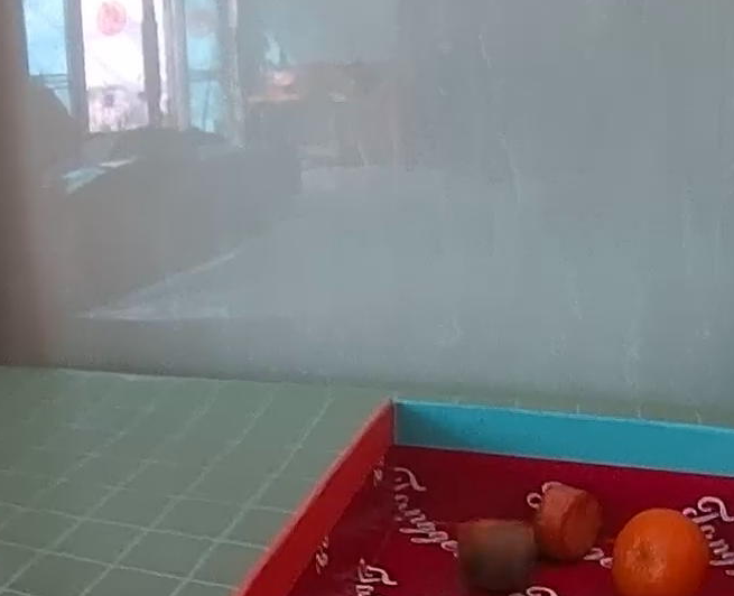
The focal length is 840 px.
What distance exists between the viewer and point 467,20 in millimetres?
508

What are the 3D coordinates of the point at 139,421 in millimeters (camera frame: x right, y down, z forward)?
(-138, 73, 492)

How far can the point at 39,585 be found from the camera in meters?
0.317

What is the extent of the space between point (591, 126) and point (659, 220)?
2.81 inches

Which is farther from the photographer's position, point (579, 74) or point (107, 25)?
point (107, 25)

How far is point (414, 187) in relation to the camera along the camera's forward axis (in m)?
0.541

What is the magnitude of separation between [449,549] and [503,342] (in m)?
0.226

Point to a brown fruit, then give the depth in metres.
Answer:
(498,555), 0.296 metres

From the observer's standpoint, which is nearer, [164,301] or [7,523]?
[7,523]

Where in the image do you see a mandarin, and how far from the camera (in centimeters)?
(660, 562), 27.6 centimeters

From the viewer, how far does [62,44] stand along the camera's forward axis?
593mm

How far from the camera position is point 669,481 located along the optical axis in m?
0.328

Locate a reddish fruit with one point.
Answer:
(567, 521)

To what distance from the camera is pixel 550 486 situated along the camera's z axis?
331mm

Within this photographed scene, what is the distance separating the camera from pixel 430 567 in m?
0.327

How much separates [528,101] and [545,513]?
28.2 cm

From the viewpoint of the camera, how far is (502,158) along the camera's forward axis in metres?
0.520

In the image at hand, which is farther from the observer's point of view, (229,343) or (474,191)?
(229,343)

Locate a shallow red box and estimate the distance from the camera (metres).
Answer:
(587,437), 0.338 metres

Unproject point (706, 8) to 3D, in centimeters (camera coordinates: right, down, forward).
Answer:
(20.3, -18.3, 46.1)

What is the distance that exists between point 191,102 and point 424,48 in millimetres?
169
